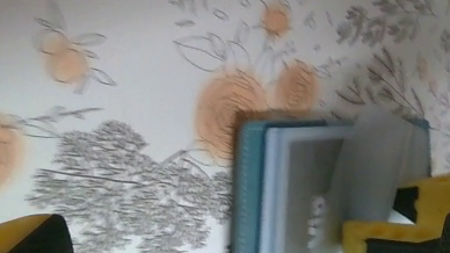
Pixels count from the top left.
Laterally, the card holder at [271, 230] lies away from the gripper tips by 1.0 centimeters to the right.
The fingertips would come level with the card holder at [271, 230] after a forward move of 8.4 centimeters.
